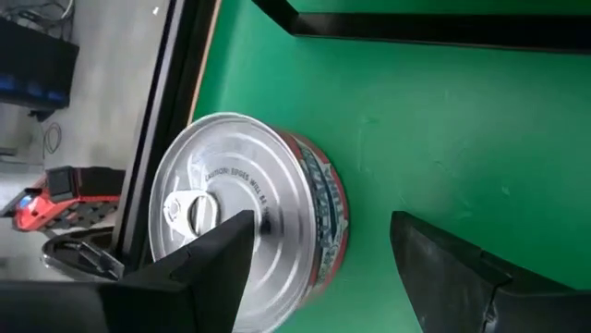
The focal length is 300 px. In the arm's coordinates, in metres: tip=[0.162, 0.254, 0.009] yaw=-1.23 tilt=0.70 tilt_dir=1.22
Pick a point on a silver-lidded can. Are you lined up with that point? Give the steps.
Silver-lidded can: at (228, 162)
Where the gripper would land if lowered vertically: (325, 221)
Error right in the image ≈ -0.035 m
Error up in the image ≈ 0.022 m
Image right, in the arm's axes = (cos(yaw), sin(yaw)) = (cos(-1.23), sin(-1.23)) = (0.334, -0.942)
Image up, in the arm's axes = (-sin(yaw), cos(yaw)) = (0.942, 0.334)
Move = error right × image right + error up × image up = -0.035 × (0.334, -0.942) + 0.022 × (0.942, 0.334) = (0.009, 0.040) m
New position = tip + move = (0.162, 0.254) + (0.009, 0.040) = (0.171, 0.294) m
Length of the move = √(0.009² + 0.040²) = 0.041 m
Lined up (within 0.02 m)? 0.041 ≥ 0.02, so no
